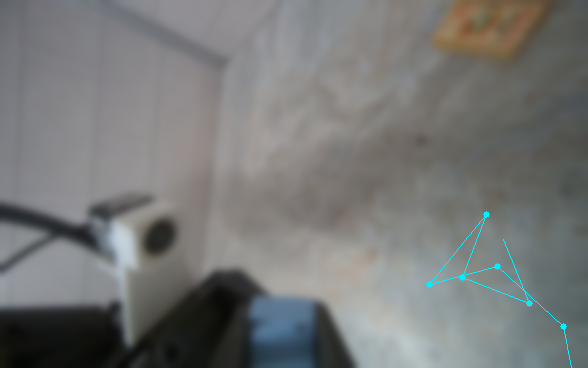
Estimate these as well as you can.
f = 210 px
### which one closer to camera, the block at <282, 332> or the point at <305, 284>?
the block at <282, 332>

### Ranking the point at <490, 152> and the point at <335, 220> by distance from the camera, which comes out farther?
the point at <335, 220>

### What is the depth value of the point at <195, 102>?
673mm

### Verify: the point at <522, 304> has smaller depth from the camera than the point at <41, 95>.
yes

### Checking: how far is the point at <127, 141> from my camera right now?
589mm

